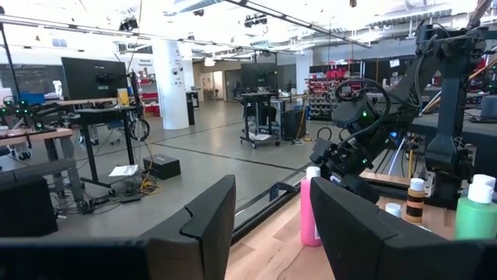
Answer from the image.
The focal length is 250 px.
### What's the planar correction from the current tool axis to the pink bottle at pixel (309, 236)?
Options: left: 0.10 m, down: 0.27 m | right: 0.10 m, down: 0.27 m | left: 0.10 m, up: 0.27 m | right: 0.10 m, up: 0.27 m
right: 0.10 m, down: 0.27 m

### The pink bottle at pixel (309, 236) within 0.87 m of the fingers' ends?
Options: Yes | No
Yes

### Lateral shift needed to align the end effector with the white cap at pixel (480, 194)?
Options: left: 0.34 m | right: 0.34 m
right: 0.34 m

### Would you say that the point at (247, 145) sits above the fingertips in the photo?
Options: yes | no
yes

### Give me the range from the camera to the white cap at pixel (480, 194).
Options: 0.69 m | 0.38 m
0.38 m

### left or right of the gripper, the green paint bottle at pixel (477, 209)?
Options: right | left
right

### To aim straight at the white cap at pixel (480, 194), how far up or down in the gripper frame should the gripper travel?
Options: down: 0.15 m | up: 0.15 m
down: 0.15 m

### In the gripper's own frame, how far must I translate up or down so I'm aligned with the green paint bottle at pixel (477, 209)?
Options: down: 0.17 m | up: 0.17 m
down: 0.17 m

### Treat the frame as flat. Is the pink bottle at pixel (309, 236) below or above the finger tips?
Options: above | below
below

